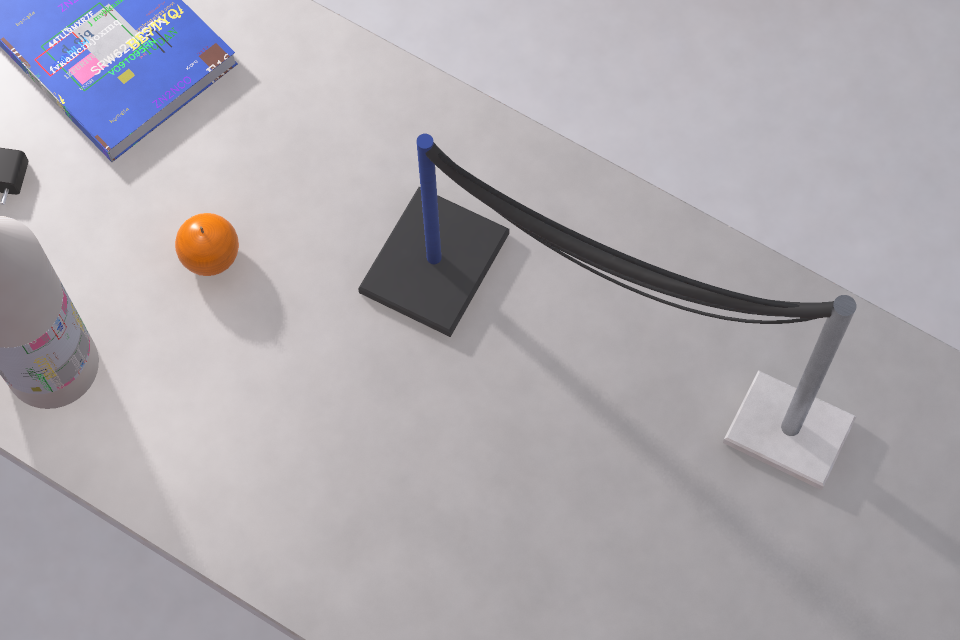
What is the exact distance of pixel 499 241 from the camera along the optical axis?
1767 mm

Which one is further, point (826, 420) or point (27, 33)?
point (27, 33)

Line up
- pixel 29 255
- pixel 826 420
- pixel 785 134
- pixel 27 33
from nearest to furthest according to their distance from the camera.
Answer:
1. pixel 29 255
2. pixel 826 420
3. pixel 27 33
4. pixel 785 134

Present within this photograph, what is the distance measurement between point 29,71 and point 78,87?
0.055 meters

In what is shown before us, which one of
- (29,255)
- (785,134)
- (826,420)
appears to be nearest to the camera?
(29,255)

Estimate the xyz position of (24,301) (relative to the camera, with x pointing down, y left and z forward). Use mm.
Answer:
(-15, 374, 1518)

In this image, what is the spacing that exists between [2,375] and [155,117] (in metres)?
0.313

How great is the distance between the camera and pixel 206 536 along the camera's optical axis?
1674 mm

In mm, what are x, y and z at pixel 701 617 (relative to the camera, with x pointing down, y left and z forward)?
(264, -197, 1641)

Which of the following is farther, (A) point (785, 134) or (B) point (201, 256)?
(A) point (785, 134)

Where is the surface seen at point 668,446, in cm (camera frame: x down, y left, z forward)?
(11.6, -17.3, 170.2)

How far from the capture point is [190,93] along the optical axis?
183.8 centimetres

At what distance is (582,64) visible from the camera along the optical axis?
2579mm

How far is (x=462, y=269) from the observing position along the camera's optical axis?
5.760 feet

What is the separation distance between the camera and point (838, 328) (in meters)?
1.448

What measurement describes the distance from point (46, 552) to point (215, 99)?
0.752m

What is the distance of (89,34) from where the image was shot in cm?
184.9

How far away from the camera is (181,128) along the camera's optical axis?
1833 mm

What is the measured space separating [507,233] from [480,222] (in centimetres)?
2.8

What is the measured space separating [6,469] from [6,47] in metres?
0.705

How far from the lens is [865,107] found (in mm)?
2549

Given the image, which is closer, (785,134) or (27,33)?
(27,33)

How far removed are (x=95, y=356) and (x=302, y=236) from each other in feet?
0.748
